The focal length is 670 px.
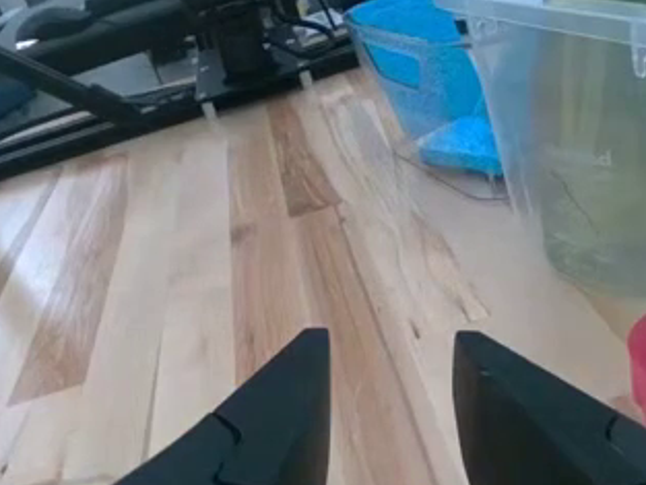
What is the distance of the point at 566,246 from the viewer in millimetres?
328

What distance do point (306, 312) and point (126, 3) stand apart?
0.639 meters

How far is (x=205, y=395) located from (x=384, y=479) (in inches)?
4.89

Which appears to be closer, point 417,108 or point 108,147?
point 417,108

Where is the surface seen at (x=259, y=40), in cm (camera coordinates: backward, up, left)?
(-69.3, 20.7, 6.6)

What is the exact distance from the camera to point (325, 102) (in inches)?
23.32

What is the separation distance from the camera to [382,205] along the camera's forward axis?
0.435 metres

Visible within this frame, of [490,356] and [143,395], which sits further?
[143,395]

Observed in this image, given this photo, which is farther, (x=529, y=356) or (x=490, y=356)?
(x=529, y=356)

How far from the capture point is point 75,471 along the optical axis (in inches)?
12.83

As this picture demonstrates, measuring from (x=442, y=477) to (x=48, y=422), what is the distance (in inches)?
8.71

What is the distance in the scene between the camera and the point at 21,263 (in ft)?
1.699

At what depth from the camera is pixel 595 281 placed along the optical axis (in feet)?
1.076

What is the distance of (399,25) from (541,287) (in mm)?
231

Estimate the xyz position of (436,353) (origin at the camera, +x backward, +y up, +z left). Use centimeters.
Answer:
(-30.3, -5.0, -5.1)

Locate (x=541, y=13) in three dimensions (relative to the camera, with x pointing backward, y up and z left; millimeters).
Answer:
(-247, 84, -80)

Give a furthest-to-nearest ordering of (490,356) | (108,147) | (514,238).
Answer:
1. (108,147)
2. (514,238)
3. (490,356)

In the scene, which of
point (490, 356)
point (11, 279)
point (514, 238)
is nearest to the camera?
point (490, 356)

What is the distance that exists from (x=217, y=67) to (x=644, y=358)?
59.8 cm

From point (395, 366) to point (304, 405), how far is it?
0.223 m

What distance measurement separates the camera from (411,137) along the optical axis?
0.489m

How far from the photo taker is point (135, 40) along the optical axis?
0.847 m

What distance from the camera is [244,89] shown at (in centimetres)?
67.1
